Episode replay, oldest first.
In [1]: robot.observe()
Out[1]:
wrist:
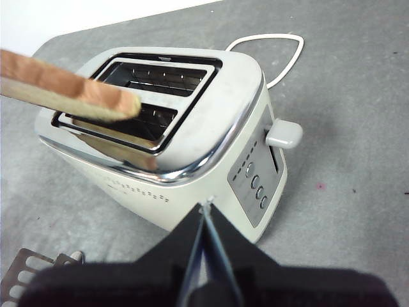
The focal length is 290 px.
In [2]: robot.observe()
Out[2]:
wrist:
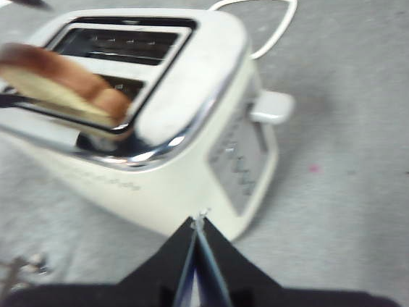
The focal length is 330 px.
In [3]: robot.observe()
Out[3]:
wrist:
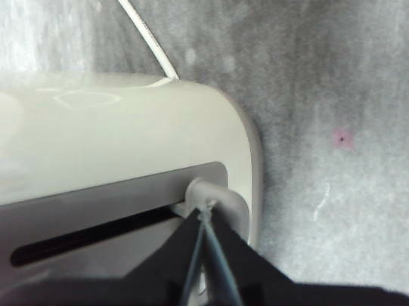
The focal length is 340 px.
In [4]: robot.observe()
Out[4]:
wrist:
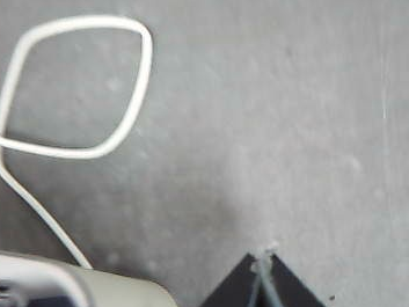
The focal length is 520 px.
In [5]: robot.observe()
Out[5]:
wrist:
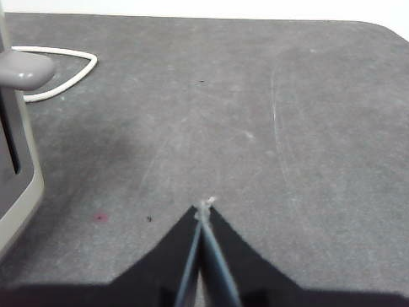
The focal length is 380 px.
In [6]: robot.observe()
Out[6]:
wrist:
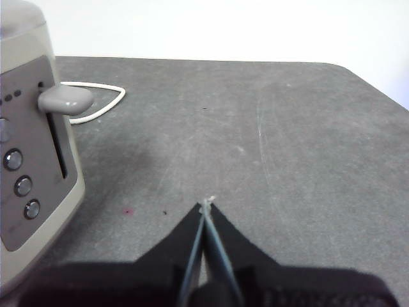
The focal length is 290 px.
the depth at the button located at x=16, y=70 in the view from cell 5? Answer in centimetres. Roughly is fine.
19 centimetres.

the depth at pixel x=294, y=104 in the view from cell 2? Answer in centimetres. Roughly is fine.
42 centimetres.

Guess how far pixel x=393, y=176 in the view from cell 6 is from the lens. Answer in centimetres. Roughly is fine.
36 centimetres.

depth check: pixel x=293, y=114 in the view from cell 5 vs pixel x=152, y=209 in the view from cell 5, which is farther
Pixel x=293, y=114 in the view from cell 5.

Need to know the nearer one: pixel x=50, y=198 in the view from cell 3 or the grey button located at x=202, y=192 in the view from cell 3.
Pixel x=50, y=198 in the view from cell 3.

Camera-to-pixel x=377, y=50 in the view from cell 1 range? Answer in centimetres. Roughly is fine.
46 centimetres.

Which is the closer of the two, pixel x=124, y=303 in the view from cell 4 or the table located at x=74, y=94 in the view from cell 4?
Pixel x=124, y=303 in the view from cell 4.

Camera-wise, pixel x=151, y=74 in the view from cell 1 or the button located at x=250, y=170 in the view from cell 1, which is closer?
The button located at x=250, y=170 in the view from cell 1.

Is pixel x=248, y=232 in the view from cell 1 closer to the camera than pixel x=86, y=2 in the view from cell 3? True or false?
True.

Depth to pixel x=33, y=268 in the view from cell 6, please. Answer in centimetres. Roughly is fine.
21 centimetres.

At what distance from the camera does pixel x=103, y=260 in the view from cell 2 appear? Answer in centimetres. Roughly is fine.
38 centimetres.

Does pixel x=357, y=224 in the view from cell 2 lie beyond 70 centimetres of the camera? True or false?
False.

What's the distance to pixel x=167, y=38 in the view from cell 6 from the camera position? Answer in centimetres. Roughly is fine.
70 centimetres.

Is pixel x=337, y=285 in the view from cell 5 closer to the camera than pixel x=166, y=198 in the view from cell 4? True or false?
True.

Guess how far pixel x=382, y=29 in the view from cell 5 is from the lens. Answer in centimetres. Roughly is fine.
72 centimetres.

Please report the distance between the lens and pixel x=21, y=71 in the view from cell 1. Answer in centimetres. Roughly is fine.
19 centimetres.

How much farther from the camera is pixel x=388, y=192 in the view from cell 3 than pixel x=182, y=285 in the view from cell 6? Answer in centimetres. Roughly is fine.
9 centimetres.

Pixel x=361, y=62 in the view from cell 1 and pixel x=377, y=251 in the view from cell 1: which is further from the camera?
Pixel x=361, y=62 in the view from cell 1.

